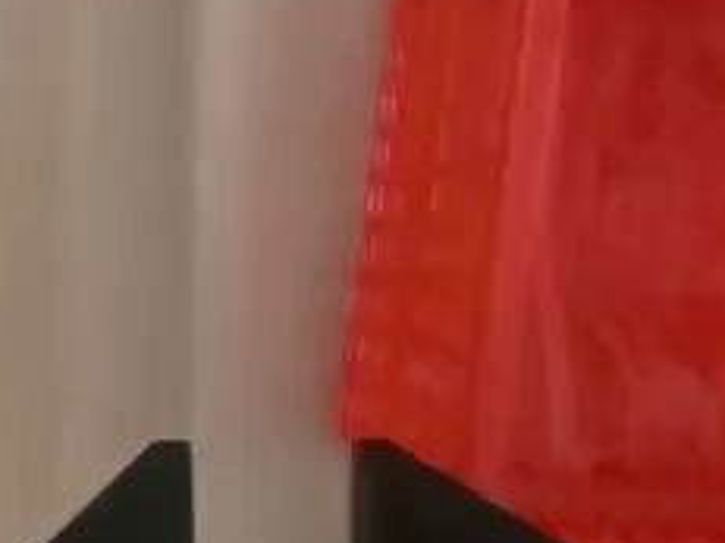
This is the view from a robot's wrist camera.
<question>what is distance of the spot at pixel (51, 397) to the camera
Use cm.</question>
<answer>27.2 centimeters</answer>
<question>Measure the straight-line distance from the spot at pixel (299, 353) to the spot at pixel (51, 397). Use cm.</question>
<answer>7.7 centimeters</answer>
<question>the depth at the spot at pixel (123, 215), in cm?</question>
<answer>28.2 centimeters</answer>
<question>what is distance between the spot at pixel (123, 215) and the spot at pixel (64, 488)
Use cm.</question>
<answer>7.9 centimeters</answer>
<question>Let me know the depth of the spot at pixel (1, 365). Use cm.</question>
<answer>26.5 centimeters</answer>
